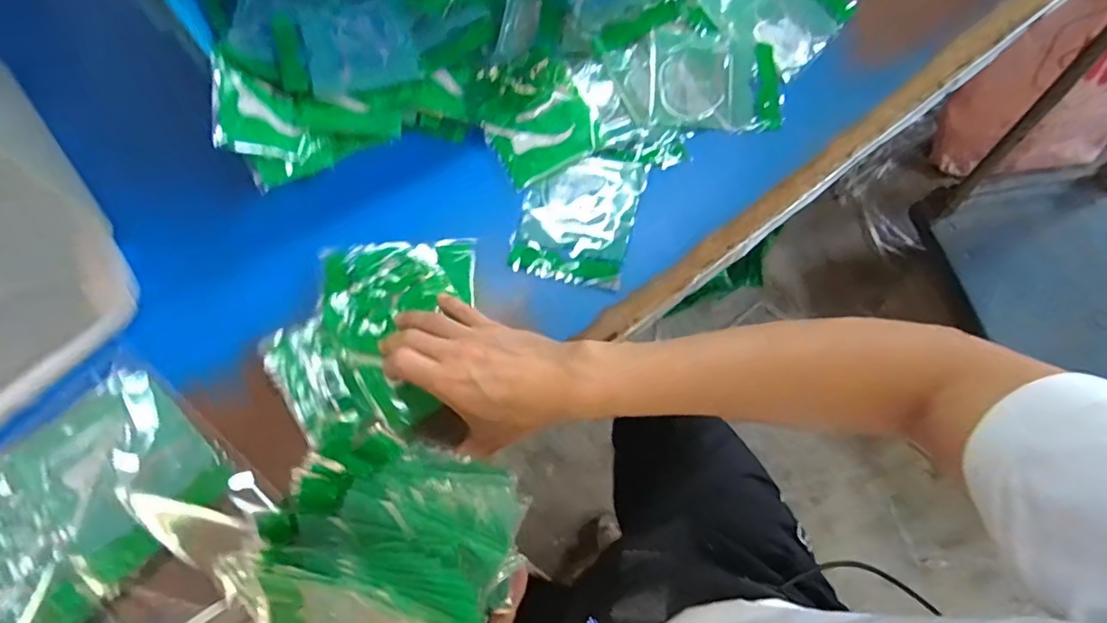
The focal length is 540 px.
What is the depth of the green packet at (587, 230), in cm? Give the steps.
Opposite edges: (602, 153), (568, 283)
Actual span ≈ 12.7 cm
Span in the image = √((602 - 568)² + (283 - 153)²) = 134 px
Distance = focal length × actual span / span in the image = 540 × 12.7 / 134 = 51.2 cm
